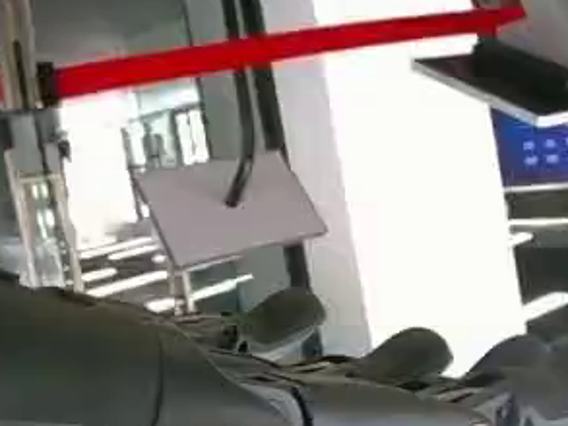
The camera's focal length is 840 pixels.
<question>Distance of the surface at x=84, y=41 from the lens? Tell me briefly.</question>
<answer>Approximately 3.91 meters.</answer>
<question>How far apart are the surface at x=282, y=97 and the surface at x=84, y=41 in real space, point to point? Tell me briefly.</question>
<answer>Straight line: 0.93 meters.</answer>
<question>The surface at x=282, y=97 — depth? Tell me briefly.</question>
<answer>Roughly 3.74 meters from the viewpoint.</answer>
